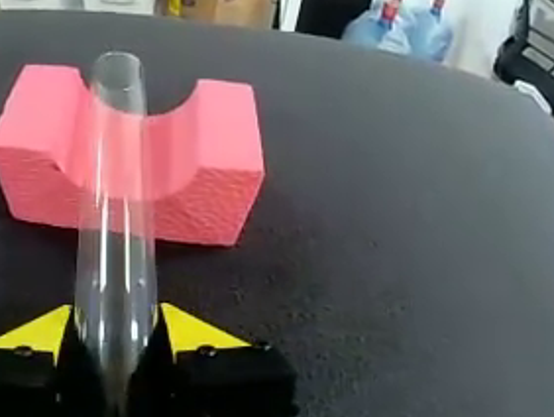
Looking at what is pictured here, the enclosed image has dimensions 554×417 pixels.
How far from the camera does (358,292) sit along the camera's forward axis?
0.148m

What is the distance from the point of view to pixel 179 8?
1.331 m

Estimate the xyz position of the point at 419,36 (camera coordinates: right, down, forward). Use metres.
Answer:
(0.683, -0.708, 1.671)

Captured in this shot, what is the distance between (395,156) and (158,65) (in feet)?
0.446

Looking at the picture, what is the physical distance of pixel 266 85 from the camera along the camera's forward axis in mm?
222

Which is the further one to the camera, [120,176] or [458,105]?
[458,105]

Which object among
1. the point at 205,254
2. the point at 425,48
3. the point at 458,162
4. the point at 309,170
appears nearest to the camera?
the point at 205,254

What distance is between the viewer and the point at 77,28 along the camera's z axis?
21.9cm

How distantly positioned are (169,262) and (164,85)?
0.106m

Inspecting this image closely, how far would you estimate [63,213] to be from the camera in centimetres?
12.2

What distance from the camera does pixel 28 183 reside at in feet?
0.361

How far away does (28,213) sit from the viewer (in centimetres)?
12.1

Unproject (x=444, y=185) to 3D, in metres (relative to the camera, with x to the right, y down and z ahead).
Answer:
(0.090, -0.009, 0.208)

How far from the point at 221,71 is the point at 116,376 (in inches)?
7.05

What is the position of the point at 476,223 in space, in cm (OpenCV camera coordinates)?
(10.4, 1.0, 19.5)

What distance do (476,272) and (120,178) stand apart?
0.155m

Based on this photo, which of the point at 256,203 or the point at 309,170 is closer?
the point at 256,203

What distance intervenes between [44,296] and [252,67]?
0.568ft

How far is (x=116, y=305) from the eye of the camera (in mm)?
89

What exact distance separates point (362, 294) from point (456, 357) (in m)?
0.048

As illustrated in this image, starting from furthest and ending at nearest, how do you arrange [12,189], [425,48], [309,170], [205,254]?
[425,48] → [309,170] → [205,254] → [12,189]

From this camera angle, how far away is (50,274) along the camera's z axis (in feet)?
0.378

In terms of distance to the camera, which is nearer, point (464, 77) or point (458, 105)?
point (458, 105)
